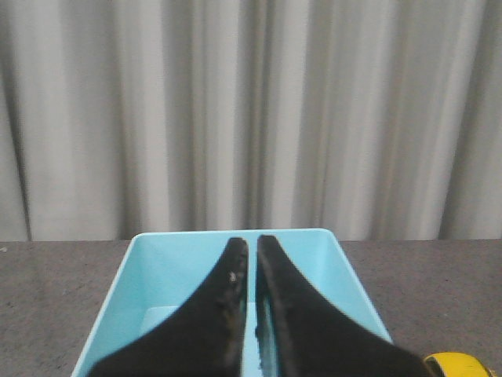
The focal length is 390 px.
Along the tool axis, the open blue box @ (150, 271) sits beyond the tool tip by 30.2 cm.
In this image, the open blue box @ (150, 271) sits on the gripper's left.
